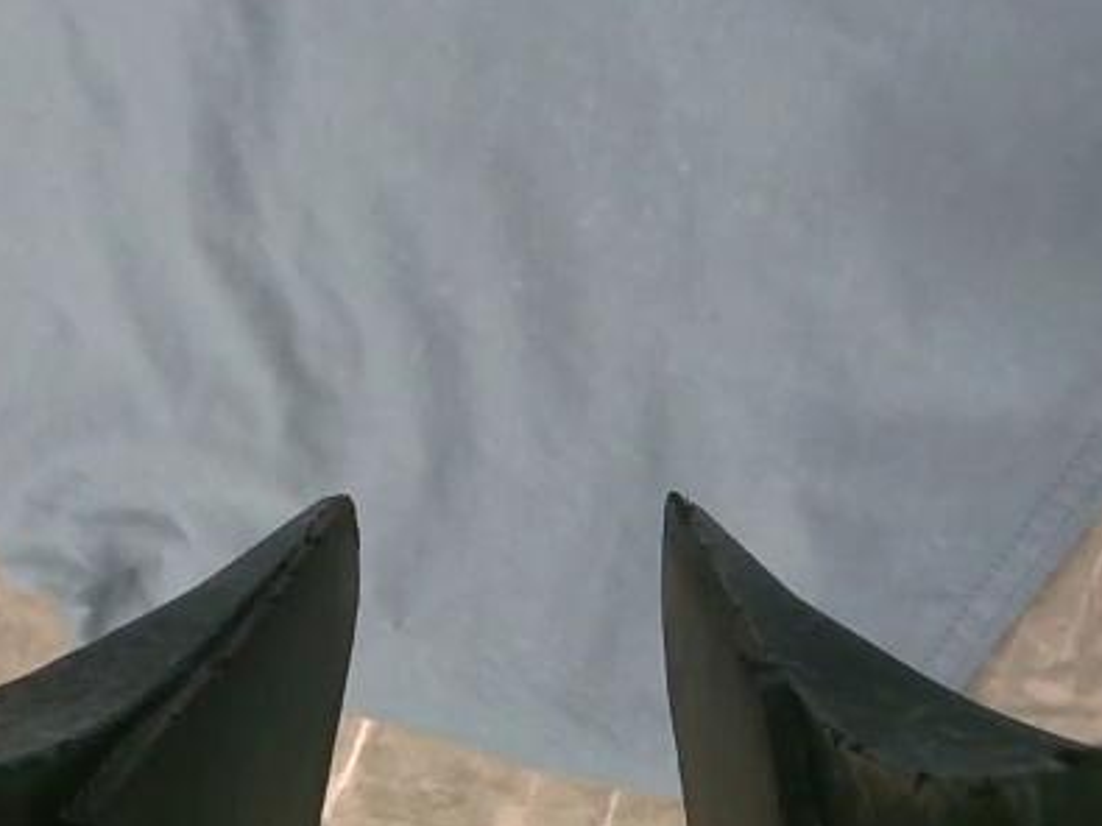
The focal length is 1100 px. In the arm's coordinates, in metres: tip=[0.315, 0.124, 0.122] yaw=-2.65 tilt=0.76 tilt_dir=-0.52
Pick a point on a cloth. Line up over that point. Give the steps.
Cloth: at (177, 129)
Spot straight below the gripper: (749, 361)
Gap right in the image ~ -0.161 m
Gap up in the image ~ 0.050 m
Image right, in the arm's axes = (cos(yaw), sin(yaw)) = (cos(-2.65), sin(-2.65)) = (-0.882, -0.472)
Image up, in the arm's axes = (-sin(yaw), cos(yaw)) = (0.472, -0.882)
Move = gap right * image right + gap up * image up = -0.161 * (-0.882, -0.472) + 0.050 * (0.472, -0.882) = (0.166, 0.032) m
New position = tip + move = (0.315, 0.124) + (0.166, 0.032) = (0.481, 0.156) m
Length of the move = sqrt(0.166**2 + 0.032**2) = 0.169 m
Already lined up (within 0.02 m)? 0.169 >= 0.02, so no
